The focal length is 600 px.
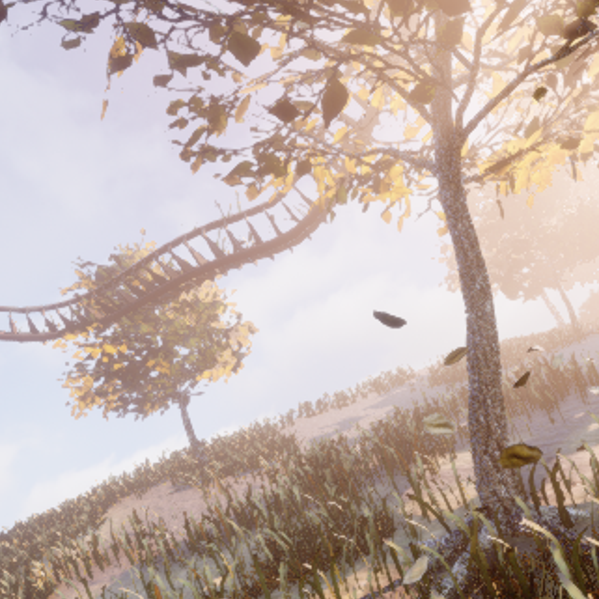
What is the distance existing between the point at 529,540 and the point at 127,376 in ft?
75.2

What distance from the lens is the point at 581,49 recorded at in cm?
1088

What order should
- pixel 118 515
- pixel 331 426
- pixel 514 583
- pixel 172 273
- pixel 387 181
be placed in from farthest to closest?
pixel 331 426, pixel 118 515, pixel 172 273, pixel 387 181, pixel 514 583

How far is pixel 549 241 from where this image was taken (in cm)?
3608

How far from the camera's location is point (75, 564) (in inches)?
723

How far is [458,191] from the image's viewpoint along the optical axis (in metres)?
8.77

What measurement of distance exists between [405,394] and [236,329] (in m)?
12.6

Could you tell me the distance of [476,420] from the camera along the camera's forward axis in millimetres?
8224

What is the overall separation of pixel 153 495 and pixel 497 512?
25007mm

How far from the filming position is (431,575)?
26.4 feet

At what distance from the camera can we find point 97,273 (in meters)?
32.3

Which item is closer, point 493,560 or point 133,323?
point 493,560

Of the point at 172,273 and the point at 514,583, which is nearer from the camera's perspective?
the point at 514,583

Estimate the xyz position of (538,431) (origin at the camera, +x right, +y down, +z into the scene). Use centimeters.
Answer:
(605, 337, 1409)

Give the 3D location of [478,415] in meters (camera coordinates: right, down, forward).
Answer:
(2.61, 1.70, 8.22)

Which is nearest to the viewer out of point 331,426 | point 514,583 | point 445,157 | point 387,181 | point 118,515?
point 514,583

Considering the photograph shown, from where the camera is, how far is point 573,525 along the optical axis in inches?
302

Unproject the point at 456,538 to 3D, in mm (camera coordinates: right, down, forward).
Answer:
(2309, 3514, 8204)

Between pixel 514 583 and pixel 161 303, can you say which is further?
pixel 161 303

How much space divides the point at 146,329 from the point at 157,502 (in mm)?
7730

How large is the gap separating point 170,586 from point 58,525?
17633mm

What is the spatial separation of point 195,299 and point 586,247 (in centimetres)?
2406

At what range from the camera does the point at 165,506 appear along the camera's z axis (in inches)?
998
